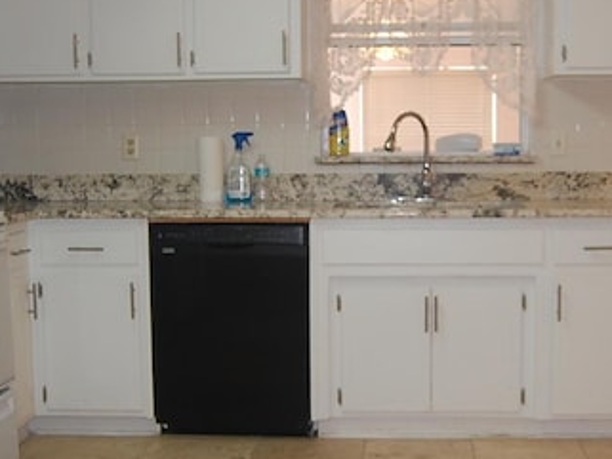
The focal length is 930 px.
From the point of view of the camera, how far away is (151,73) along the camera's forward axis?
3.88m

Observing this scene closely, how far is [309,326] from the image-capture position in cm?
361

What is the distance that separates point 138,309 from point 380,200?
3.77ft

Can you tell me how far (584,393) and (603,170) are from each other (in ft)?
3.40

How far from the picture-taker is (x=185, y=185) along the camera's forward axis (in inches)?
166

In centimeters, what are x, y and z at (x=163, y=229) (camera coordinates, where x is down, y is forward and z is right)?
(0, 362, -55)

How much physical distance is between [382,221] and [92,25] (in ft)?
4.80

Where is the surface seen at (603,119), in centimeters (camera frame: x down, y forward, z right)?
(-48, 403, 130)

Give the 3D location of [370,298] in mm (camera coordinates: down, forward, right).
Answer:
(263, 3589, 251)

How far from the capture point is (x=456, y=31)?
402cm

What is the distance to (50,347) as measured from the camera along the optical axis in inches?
147

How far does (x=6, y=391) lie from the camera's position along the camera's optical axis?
3.36 m

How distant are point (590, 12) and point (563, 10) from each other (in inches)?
4.2

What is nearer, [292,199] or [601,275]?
[601,275]

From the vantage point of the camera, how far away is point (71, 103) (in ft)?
14.0

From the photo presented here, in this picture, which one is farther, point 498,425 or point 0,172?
point 0,172

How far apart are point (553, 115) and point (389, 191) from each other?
79cm

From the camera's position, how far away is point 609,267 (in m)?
3.51

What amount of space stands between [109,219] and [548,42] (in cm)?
198

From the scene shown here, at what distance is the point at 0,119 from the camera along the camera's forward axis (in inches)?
169

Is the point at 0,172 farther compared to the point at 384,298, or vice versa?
the point at 0,172
